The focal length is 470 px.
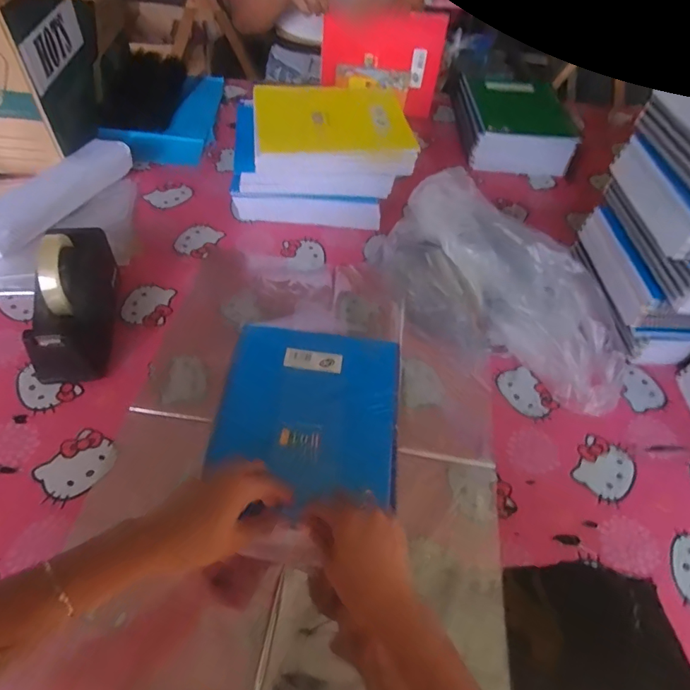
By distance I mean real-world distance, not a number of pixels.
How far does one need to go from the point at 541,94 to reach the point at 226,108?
0.762 meters

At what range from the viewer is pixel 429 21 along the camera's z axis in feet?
3.236

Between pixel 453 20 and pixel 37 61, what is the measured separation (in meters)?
2.203

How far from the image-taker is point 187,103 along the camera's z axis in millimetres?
1074

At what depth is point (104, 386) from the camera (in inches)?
24.07

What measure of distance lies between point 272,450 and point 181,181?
0.634 metres

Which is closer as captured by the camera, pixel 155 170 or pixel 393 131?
pixel 393 131

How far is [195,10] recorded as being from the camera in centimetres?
199.2

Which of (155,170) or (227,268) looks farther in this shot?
(155,170)

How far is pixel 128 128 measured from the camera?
1012mm

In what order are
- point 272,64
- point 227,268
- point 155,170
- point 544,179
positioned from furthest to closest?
1. point 272,64
2. point 544,179
3. point 155,170
4. point 227,268

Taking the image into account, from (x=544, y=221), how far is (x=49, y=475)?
909 mm

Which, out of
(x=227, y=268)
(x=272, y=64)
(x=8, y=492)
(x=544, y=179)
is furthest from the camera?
(x=272, y=64)

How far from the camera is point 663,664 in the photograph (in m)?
0.484

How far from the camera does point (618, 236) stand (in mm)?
720

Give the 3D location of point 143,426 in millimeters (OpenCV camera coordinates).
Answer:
(-251, 102, 585)

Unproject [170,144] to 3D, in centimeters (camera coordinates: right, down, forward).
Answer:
(-36.4, -41.8, 97.2)

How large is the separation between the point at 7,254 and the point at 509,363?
0.770m

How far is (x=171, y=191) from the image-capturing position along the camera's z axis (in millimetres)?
878

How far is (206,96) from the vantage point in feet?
3.587

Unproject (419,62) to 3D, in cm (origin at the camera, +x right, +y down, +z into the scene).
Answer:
(16.5, -62.4, 103.5)

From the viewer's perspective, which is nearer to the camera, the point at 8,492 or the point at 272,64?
the point at 8,492

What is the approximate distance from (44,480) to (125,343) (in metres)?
0.202
